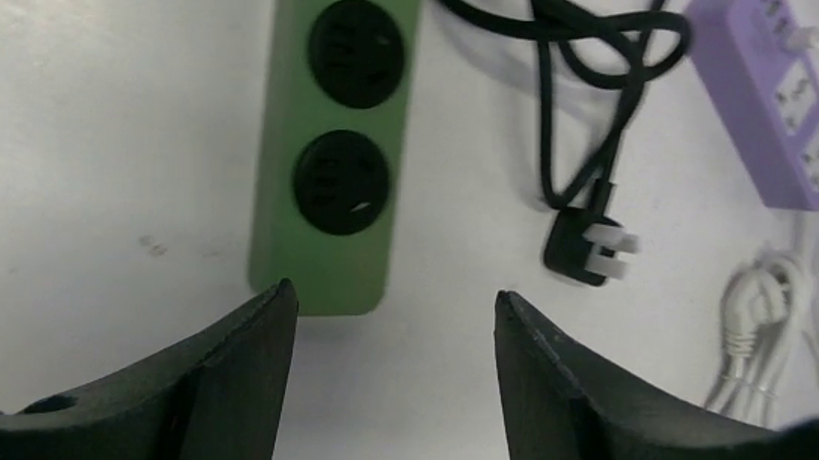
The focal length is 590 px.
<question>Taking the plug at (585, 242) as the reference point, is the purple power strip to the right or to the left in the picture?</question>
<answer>right</answer>
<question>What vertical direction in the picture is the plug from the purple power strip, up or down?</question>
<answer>down</answer>
